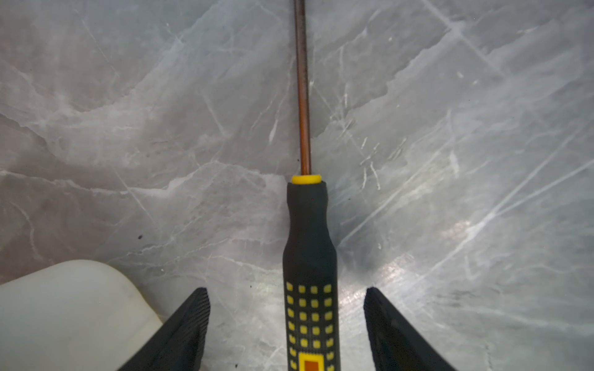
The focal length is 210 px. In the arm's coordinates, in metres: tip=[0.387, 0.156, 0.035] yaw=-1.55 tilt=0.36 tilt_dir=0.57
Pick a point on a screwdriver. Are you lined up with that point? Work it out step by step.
Screwdriver: at (310, 276)
Going straight down, the gripper lands at: (288, 299)
Offset right in the image ≈ 0.010 m
Offset up in the image ≈ 0.014 m
Image right, in the arm's axes = (cos(yaw), sin(yaw)) = (cos(-1.55), sin(-1.55)) = (0.021, -1.000)
Image up, in the arm's axes = (-sin(yaw), cos(yaw)) = (1.000, 0.021)
Move = offset right × image right + offset up × image up = 0.010 × (0.021, -1.000) + 0.014 × (1.000, 0.021) = (0.014, -0.010) m
Goal = tip + move = (0.387, 0.156) + (0.014, -0.010) = (0.401, 0.146) m
Distance to move = √(0.014² + (-0.010)²) = 0.017 m
Lined up (within 0.02 m)? 0.017 < 0.02, so yes
